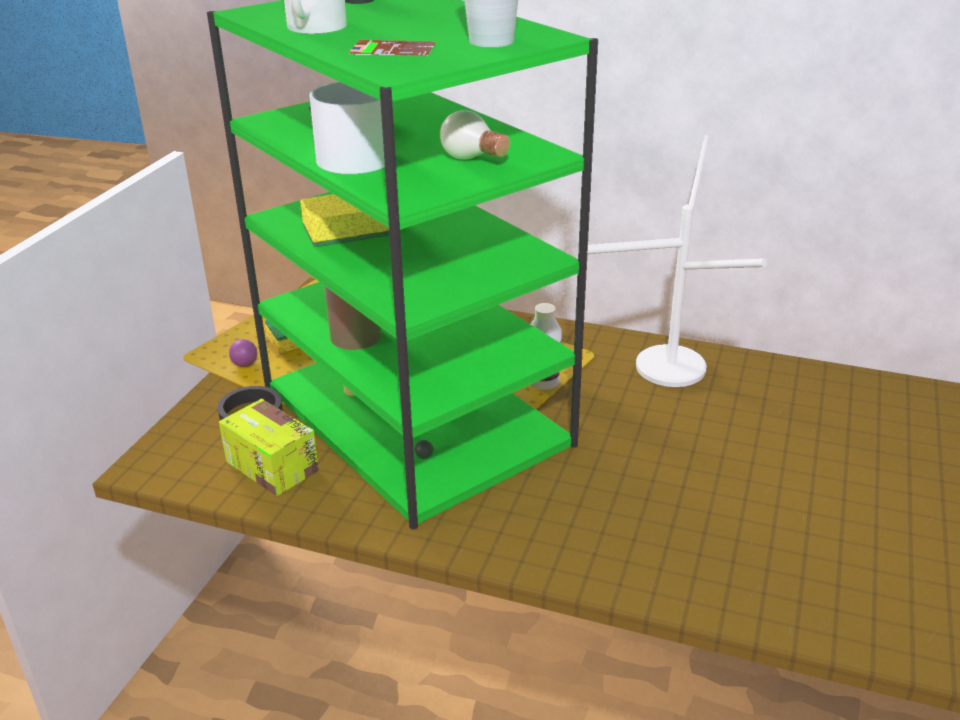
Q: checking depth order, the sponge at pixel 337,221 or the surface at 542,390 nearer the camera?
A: the sponge at pixel 337,221
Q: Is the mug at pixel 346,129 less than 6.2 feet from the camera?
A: yes
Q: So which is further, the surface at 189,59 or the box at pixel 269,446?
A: the surface at 189,59
